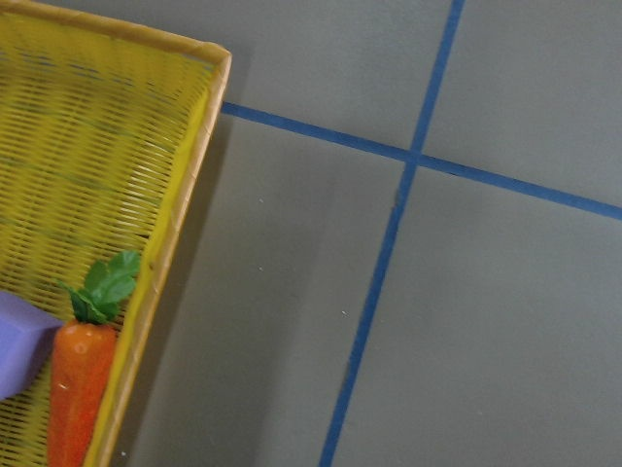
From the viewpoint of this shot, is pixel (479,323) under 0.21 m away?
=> no
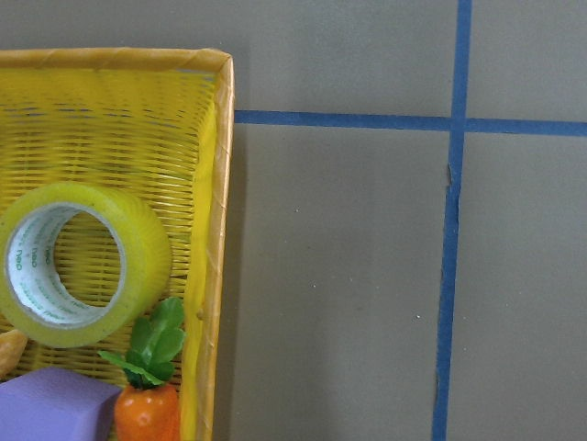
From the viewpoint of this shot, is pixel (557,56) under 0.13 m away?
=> no
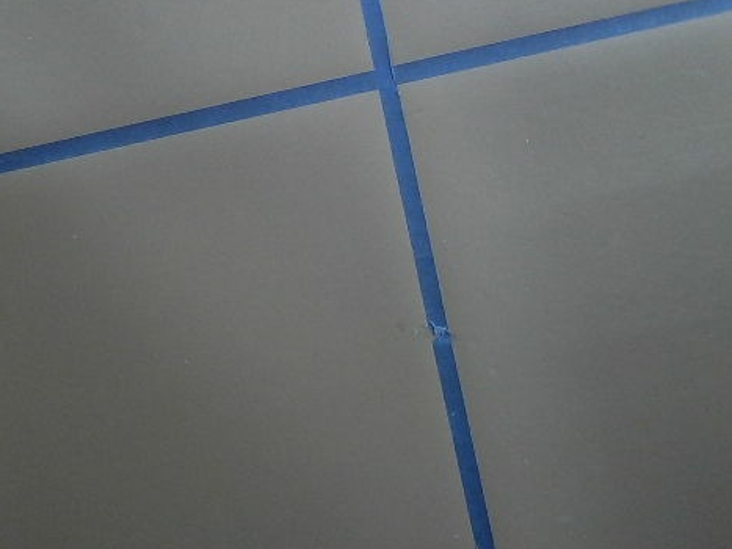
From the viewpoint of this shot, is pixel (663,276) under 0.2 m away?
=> no
